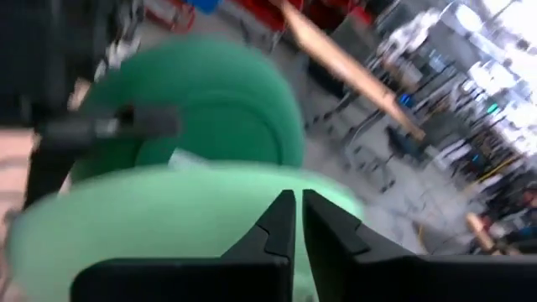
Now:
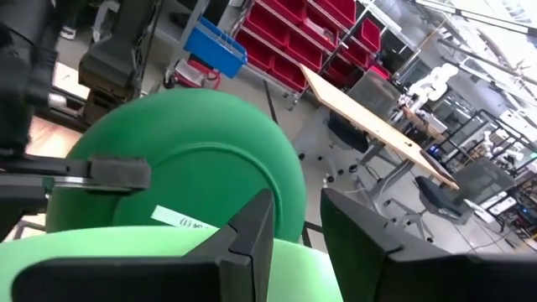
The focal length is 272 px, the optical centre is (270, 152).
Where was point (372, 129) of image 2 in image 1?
[349, 79]
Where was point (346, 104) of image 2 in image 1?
[327, 52]
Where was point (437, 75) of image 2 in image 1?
[418, 23]
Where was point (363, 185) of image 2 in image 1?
[337, 133]
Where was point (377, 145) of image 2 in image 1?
[352, 94]
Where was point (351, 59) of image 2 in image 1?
[333, 1]
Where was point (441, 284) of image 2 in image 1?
on the gripper
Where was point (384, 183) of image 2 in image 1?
[356, 131]
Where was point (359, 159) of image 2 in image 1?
[334, 107]
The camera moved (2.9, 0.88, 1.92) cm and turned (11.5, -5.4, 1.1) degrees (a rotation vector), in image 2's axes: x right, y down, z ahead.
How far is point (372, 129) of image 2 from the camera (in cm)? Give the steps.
Match in image 1: (349, 79)
Lens distortion: small
With the camera's turn undone = (349, 79) rotated by (-11.5, 5.4, -1.1) degrees = (374, 132)
Parallax in y = 132 - 129 = 3 px, too small to triangulate
Depth ≈ 223.8 cm
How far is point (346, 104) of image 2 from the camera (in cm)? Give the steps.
Match in image 1: (327, 52)
Lens distortion: small
With the camera's turn undone = (327, 52) rotated by (-11.5, 5.4, -1.1) degrees = (349, 108)
Parallax in y = 108 - 104 = 4 px, too small to triangulate
Depth ≈ 236.5 cm
